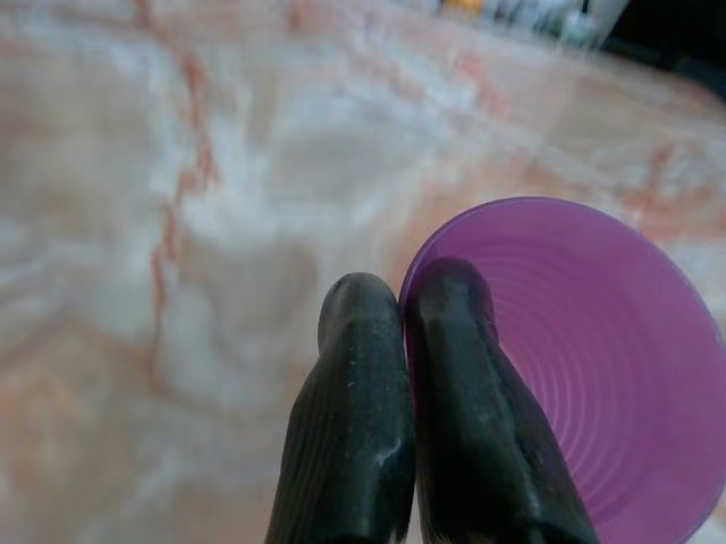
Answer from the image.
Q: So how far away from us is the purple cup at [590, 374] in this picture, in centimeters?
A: 12.2 cm
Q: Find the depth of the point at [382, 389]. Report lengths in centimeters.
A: 6.2 cm
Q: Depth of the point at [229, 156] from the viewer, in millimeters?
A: 276 mm
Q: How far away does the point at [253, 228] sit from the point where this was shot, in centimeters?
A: 23.9 cm
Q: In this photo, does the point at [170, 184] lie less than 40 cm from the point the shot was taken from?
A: Yes
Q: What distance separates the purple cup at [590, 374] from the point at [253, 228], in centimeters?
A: 17.3 cm
